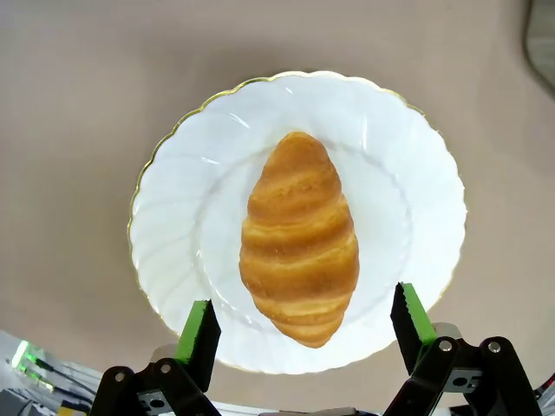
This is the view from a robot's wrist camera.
Q: What's the depth to the bread?
A: It's roughly 16 cm from the lens.
Q: What's the grasp width for the bread?
A: Around 6 cm, I'd say.
Q: Estimate depth: the white plate.
A: 17 cm from the camera.
Q: How far are the white plate near (173, 182) and the bread near (298, 239) from each other?
A: roughly 8 cm
